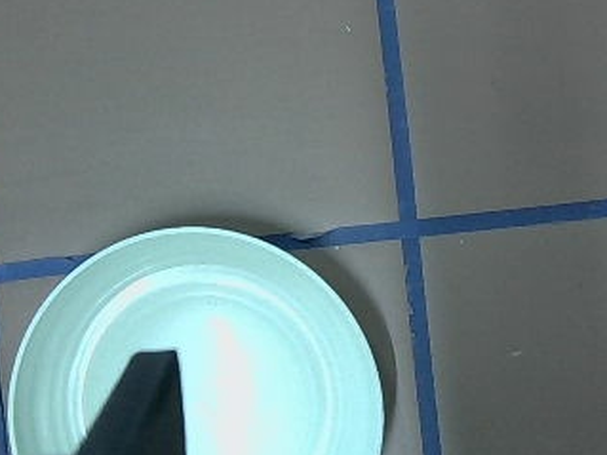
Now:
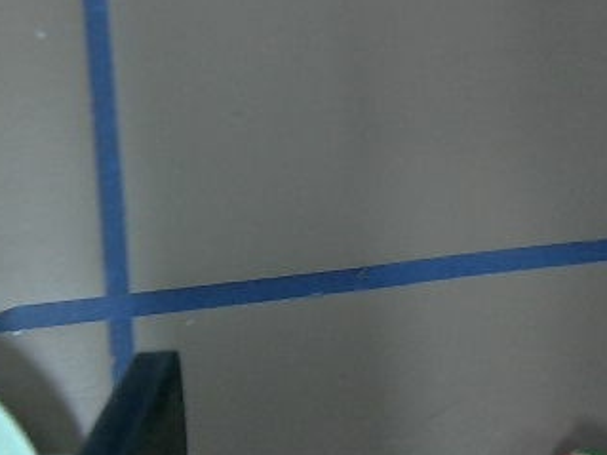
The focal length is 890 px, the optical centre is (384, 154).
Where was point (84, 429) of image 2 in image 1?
[387, 320]
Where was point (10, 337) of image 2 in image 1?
[332, 251]
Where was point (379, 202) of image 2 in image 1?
[606, 149]
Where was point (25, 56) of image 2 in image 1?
[340, 44]
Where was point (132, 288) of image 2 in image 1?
[419, 215]
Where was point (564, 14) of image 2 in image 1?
out of view
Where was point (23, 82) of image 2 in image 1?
[339, 63]
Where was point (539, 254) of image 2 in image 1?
out of view
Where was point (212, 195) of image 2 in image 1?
[476, 144]
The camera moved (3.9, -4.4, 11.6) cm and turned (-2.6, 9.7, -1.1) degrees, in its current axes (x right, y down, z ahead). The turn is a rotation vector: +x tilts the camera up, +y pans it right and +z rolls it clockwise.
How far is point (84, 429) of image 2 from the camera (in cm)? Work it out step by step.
Same point in image 1: (387, 320)
Lens distortion: small
Corrected for the turn = (387, 320) rotated by (2.6, -9.7, 1.1) degrees = (233, 279)
Parallax in y = 279 - 429 = -150 px
Pixels from centre = 279 - 154 = 125 px
Depth = (focal length × move down - pixels from centre × move ahead) / parallax = (890 × (-4.4) - 125 × 11.6) / (-150) = (-3916 - 1450) / (-150) = -5366 / (-150) = 35.8 cm
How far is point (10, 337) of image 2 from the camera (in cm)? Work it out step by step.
Same point in image 1: (332, 251)
Lens distortion: small
Corrected for the turn = (332, 251) rotated by (2.6, -9.7, 1.1) degrees = (177, 210)
Parallax in x = 177 - 10 = 167 px
Pixels from centre = 177 - 384 = -207 px
Depth = (focal length × move right - pixels from centre × move ahead) / parallax = (890 × 3.9 - (-207) × 11.6) / 167 = (3471 - (-2401.2)) / 167 = 5872.2 / 167 = 35.2 cm
